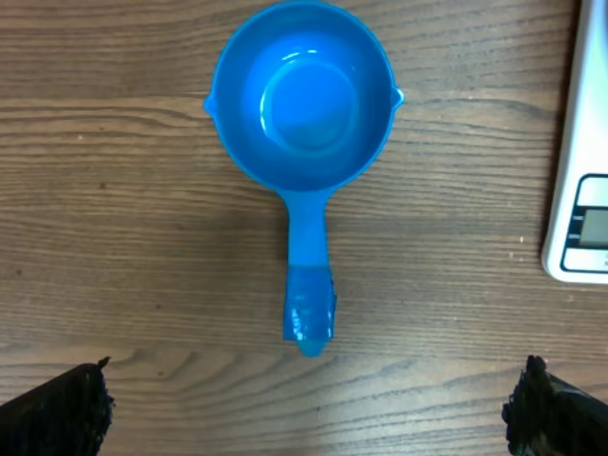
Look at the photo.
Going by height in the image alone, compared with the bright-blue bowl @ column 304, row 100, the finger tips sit lower.
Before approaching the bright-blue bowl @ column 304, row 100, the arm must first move 0.8 cm to the left and 3.6 cm up.
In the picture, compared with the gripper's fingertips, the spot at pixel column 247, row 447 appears lower.
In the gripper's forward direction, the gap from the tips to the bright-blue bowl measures 18.0 cm.
